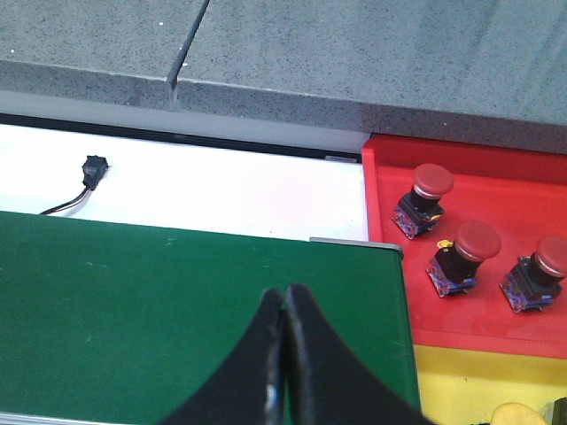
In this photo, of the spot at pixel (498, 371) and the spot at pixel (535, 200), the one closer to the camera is the spot at pixel (498, 371).
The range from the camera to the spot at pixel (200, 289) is 32.6 centimeters.
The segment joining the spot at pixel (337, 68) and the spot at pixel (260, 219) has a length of 19.1 centimeters.
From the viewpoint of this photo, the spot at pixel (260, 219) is 46.4 centimeters away.
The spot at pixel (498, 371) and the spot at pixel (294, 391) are 33.6 centimeters apart.
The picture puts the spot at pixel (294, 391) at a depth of 8.6 centimeters.
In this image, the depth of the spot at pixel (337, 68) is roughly 49.2 centimeters.
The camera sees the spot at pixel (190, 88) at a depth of 46.0 centimeters.
